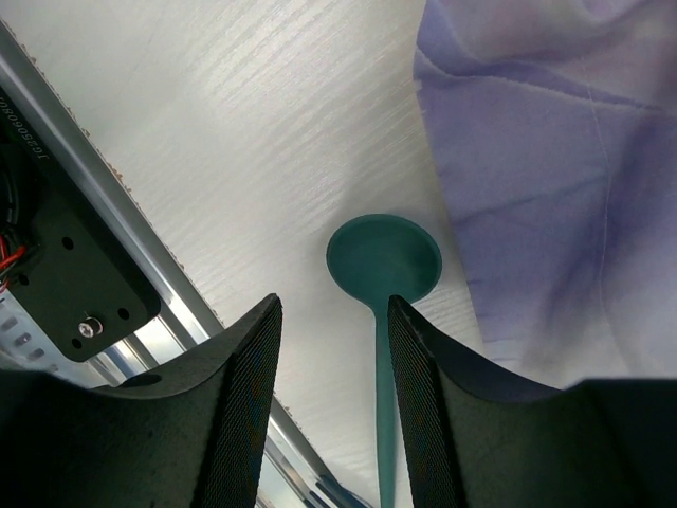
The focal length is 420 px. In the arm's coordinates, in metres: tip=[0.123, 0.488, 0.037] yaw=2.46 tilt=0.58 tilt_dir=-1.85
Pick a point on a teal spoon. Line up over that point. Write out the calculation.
Teal spoon: pixel (382, 256)
Spot straight below the gripper: (345, 283)
Gap right in the picture ≈ 0.015 m
Gap up in the picture ≈ 0.013 m
Picture right, in the arm's axes = (cos(yaw), sin(yaw)) = (cos(2.46), sin(2.46)) = (-0.777, 0.630)
Picture up, in the arm's axes = (-sin(yaw), cos(yaw)) = (-0.630, -0.777)
Move = gap right × picture right + gap up × picture up = 0.015 × (-0.777, 0.630) + 0.013 × (-0.630, -0.777) = (-0.020, -0.001) m
Target = tip + move = (0.123, 0.488) + (-0.020, -0.001) = (0.103, 0.487) m
Length of the move = √((-0.020)² + (-0.001)²) = 0.02002 m
Lined up already (within 0.02 m)? 0.02002 ≥ 0.02, so no
